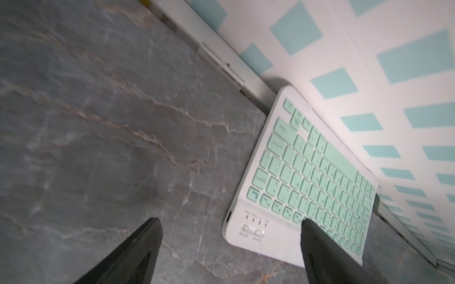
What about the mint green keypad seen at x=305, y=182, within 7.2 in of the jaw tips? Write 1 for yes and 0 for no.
1
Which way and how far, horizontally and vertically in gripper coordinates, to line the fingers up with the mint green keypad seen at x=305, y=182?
right: 3.5 in and down: 1.5 in
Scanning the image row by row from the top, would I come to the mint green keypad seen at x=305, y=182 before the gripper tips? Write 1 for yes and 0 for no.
1
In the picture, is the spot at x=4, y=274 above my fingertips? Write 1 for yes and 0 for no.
0
